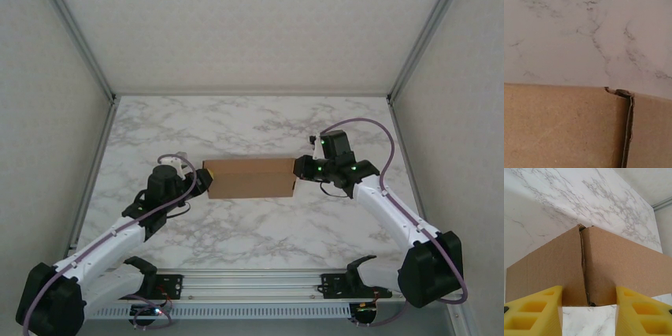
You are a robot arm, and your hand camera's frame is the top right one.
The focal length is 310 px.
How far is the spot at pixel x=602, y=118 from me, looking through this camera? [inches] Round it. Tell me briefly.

Looks like 4 inches.

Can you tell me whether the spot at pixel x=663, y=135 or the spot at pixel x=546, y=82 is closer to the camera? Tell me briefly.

Closer: the spot at pixel x=663, y=135

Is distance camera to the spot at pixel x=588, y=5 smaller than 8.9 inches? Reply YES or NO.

NO

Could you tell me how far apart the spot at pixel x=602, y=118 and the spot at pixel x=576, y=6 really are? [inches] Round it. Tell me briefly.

About 9 inches apart.

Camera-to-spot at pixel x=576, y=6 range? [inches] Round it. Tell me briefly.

Depth: 12 inches.

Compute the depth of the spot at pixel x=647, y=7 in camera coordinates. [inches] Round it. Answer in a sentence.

I'd estimate 11 inches.

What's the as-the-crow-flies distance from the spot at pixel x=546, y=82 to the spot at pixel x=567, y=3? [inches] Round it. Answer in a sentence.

I get 3 inches.

